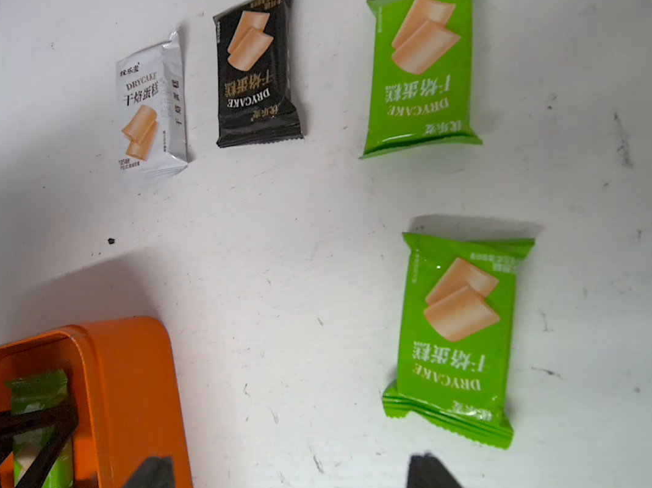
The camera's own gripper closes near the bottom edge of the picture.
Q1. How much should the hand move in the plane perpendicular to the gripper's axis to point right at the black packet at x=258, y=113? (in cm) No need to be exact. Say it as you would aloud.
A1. Left by two centimetres, then up by five centimetres

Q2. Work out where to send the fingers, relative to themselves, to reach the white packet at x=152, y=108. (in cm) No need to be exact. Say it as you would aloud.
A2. Left by eight centimetres, then up by four centimetres, then forward by twenty centimetres

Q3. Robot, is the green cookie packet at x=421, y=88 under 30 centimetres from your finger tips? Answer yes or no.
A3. Yes

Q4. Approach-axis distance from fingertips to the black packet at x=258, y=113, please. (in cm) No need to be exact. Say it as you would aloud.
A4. Seventeen centimetres

